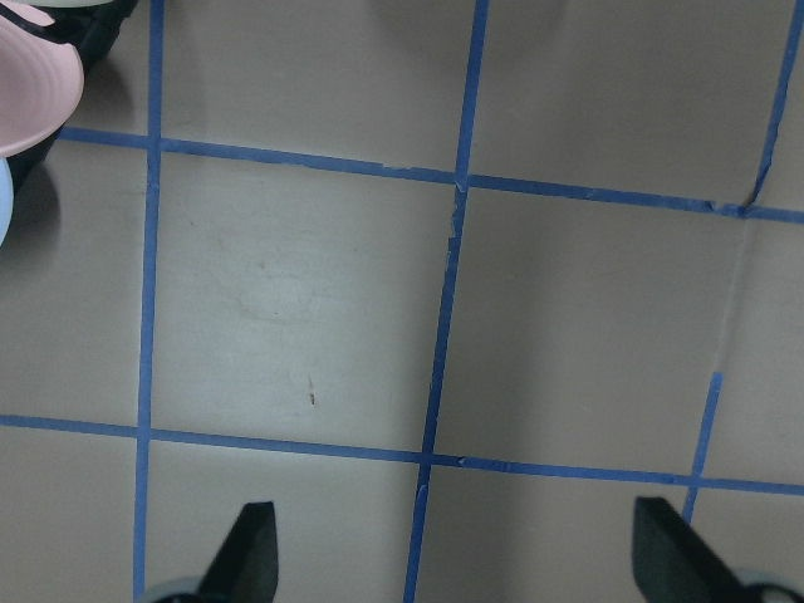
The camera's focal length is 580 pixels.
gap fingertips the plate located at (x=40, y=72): 41.7 centimetres
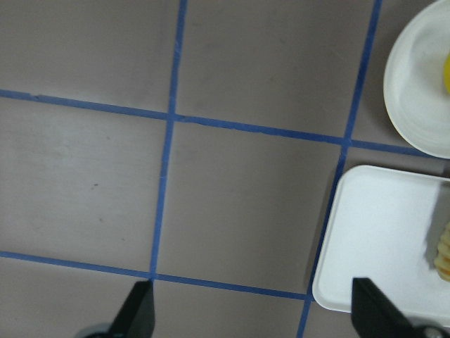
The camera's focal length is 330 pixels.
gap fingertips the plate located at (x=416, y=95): 37.9 centimetres
